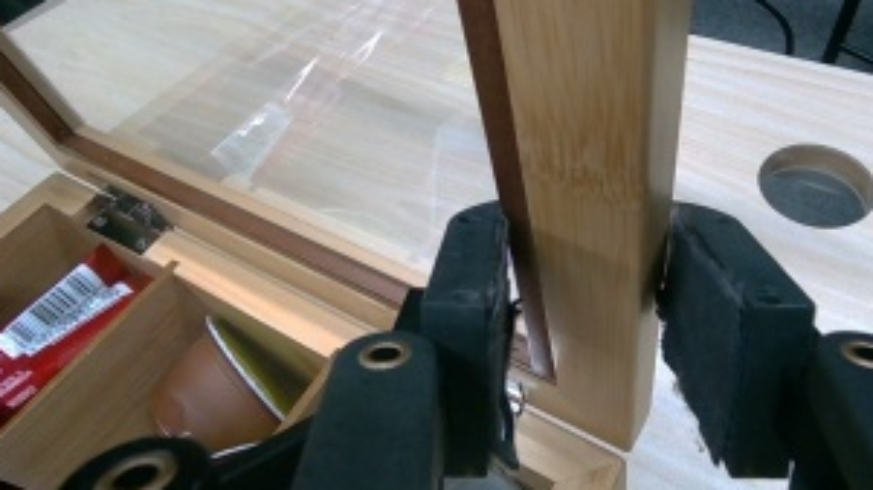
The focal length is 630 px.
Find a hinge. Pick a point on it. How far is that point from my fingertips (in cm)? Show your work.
Where the fingertips would meet: pixel (582, 248), depth ≈ 11.2 cm
Hinge: pixel (126, 218), depth ≈ 21.3 cm
Ahead = object depth - fingertip depth = 21.3 - 11.2 = 10.1 cm
Right of the fingertips ≈ -14.7 cm
Down from the fingertips ≈ -0.4 cm
Distance = √(ahead² + right² + down²) = √(10.1² + (-14.7)² + (-0.4)²) = 17.8 cm
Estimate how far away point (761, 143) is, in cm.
30.3
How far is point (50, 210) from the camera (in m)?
0.222
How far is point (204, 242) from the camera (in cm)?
20.1
